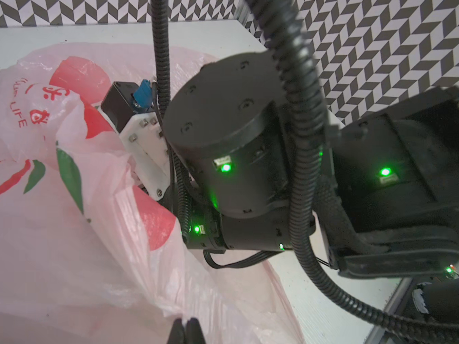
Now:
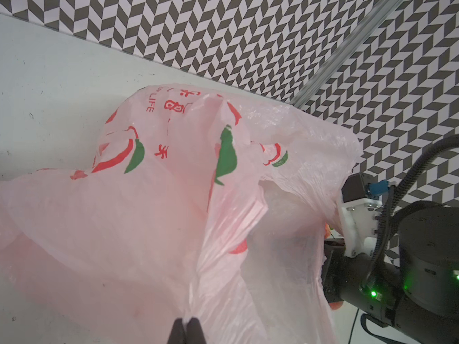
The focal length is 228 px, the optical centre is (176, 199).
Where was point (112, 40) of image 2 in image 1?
[4, 17]
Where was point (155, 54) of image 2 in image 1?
[62, 16]
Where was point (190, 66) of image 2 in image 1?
[107, 16]
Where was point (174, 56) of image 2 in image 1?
[84, 10]
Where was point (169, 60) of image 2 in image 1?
[81, 17]
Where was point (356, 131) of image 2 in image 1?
[307, 23]
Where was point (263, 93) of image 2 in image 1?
[200, 17]
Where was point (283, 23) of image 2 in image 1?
out of view
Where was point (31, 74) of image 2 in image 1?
out of view
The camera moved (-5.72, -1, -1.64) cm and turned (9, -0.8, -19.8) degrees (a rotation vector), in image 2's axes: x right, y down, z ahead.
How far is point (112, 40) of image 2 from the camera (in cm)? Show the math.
In image 1: (4, 17)
Lens distortion: small, but non-square pixels can throw off triangulation
Estimated depth ≈ 48.1 cm
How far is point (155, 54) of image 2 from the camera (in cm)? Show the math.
In image 1: (62, 16)
Lens distortion: small, but non-square pixels can throw off triangulation
Estimated depth ≈ 53.1 cm
